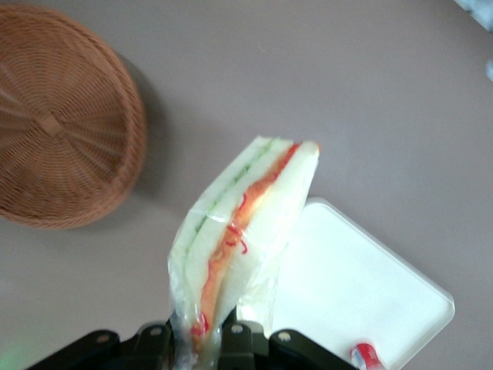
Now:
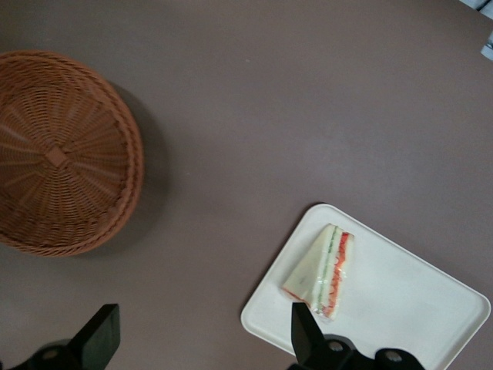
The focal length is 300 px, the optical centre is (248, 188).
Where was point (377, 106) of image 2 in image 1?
[382, 114]
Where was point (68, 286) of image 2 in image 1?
[53, 258]
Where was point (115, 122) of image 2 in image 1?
[118, 96]
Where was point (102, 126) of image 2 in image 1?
[104, 99]
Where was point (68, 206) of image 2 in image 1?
[60, 178]
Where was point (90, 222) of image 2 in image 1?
[83, 197]
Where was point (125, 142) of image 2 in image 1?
[126, 118]
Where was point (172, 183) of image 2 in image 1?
[171, 165]
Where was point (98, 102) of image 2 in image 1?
[101, 73]
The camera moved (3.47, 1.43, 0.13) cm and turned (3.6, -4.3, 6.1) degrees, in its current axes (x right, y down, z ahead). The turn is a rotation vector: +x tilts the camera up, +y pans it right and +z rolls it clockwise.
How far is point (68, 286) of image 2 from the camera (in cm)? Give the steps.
In image 1: (53, 258)
Lens distortion: small
Corrected for the turn = (53, 258) rotated by (-3.6, 4.3, -6.1) degrees = (89, 293)
Shift in x = 89 - 68 = 21 px
Pixels from centre = 89 - 248 = -159 px
Depth = (focal length × move right - pixels from centre × move ahead) / shift = (300 × 3.47 - (-159) × 0.13) / 21 = (1041 - (-20.67)) / 21 = 1061.67 / 21 = 50.6 cm
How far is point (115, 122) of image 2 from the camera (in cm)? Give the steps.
In image 1: (118, 96)
Lens distortion: small
Corrected for the turn = (118, 96) rotated by (-3.6, 4.3, -6.1) degrees = (138, 131)
Shift in x = 138 - 115 = 23 px
Pixels from centre = 138 - 248 = -110 px
Depth = (focal length × move right - pixels from centre × move ahead) / shift = (300 × 3.47 - (-110) × 0.13) / 23 = (1041 - (-14.3)) / 23 = 1055.3 / 23 = 45.9 cm
